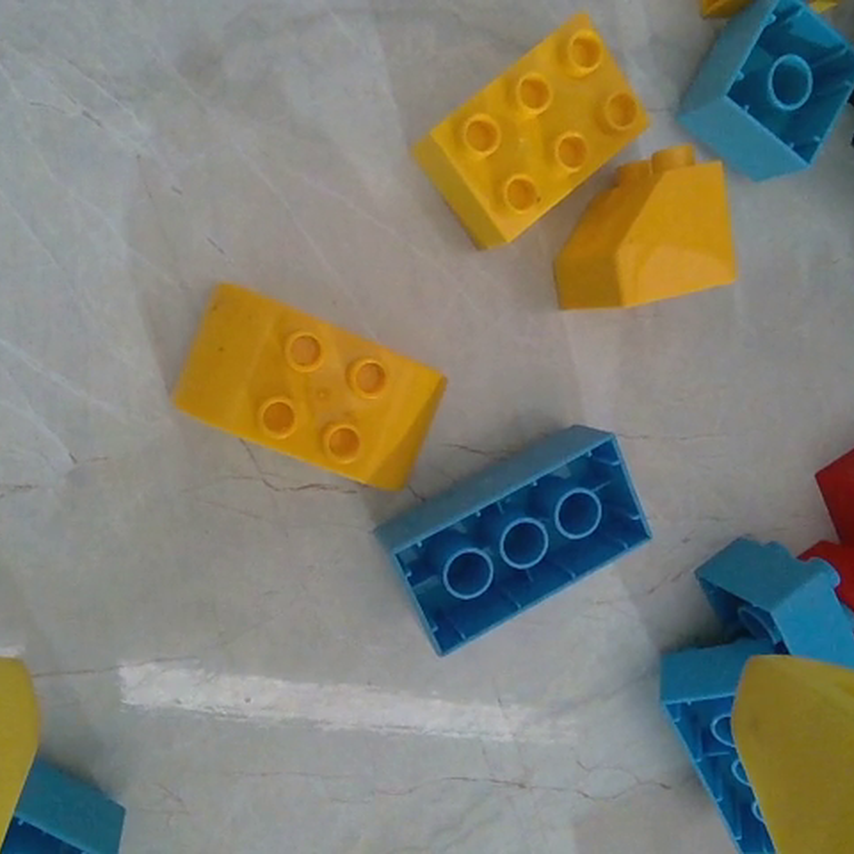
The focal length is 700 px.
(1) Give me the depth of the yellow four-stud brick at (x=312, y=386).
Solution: 0.161 meters
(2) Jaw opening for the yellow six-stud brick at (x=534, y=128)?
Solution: 0.032 meters
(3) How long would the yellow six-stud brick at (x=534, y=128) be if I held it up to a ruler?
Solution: 0.050 meters
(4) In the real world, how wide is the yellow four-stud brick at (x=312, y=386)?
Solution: 0.031 meters
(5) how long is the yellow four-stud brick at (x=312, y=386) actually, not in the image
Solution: 0.061 meters
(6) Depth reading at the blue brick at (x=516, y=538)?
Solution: 0.181 meters
